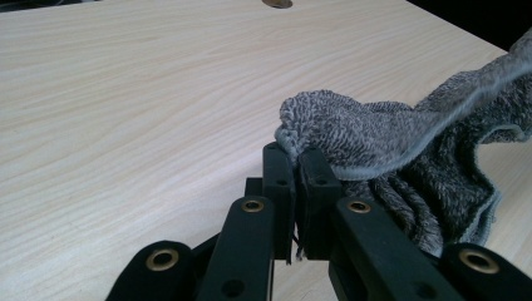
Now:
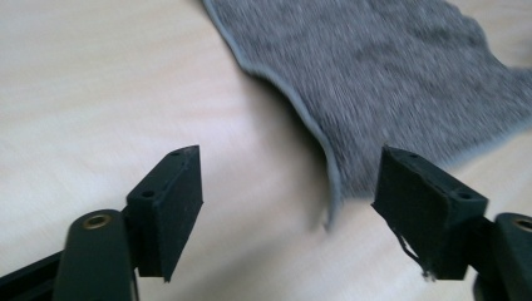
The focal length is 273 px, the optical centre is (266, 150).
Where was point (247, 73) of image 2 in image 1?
hidden
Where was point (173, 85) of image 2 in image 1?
[137, 214]
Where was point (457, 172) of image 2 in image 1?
hidden
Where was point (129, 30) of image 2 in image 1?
[97, 162]
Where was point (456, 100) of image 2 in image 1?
hidden
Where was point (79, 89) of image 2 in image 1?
[46, 235]
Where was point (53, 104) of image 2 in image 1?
[18, 258]
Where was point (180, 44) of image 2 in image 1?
[144, 168]
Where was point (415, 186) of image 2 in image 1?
on the gripper
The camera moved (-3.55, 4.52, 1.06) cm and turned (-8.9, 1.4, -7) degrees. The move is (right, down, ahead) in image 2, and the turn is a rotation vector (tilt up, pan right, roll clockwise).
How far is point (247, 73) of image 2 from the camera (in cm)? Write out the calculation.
Match in image 1: hidden, so can't triangulate
Depth ≈ 19.4 cm
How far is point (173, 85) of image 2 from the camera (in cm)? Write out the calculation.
Match in image 1: (137, 214)
Lens distortion: small
Corrected for the turn = (137, 214) rotated by (8.9, -1.4, 7) degrees = (127, 155)
Shift in y = 155 - 85 = 70 px
Pixels from centre = 155 - 150 = 5 px
Depth = (focal length · move down - pixels from centre · move ahead) / shift = (273 · 4.52 - 5 · 1.06) / 70 = (1233.96 - 5.3) / 70 = 1228.66 / 70 = 17.6 cm
